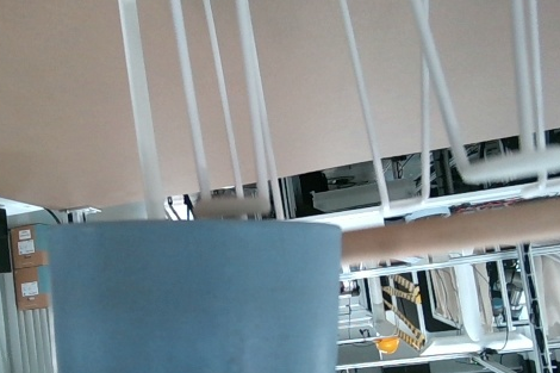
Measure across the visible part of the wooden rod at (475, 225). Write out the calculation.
Actual span ≈ 1.2 cm
Edges: (474, 212), (479, 246)
Span in pixels = √((479 − 474)² + (246 − 212)²) = 34 px
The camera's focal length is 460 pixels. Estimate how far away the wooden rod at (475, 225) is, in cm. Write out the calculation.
Distance = focal length × actual span ÷ span in pixels = 460 × 1.2 ÷ 34 = 16.2 cm
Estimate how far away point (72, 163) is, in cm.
59.2
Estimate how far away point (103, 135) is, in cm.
50.1
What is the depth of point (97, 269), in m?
0.088
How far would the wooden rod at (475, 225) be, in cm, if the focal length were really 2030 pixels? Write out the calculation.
Distance = focal length × actual span ÷ span in pixels = 2030 × 1.2 ÷ 34 = 71.6 cm
